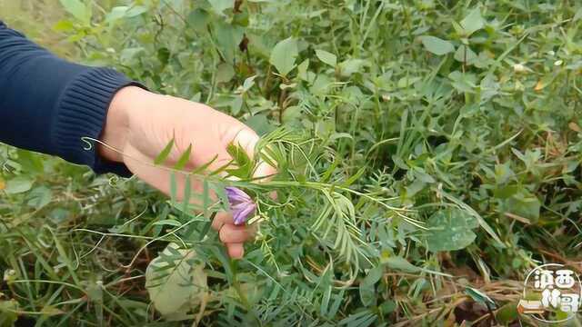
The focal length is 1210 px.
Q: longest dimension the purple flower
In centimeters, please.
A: 2.7 cm end to end.
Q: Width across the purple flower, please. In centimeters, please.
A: My estimate is 1.7 cm.
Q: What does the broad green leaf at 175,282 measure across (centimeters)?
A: Around 5.3 cm across.
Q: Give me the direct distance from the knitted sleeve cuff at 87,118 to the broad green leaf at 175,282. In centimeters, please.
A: Looks like 17.0 cm.
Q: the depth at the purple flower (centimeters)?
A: 87.5 cm or so.
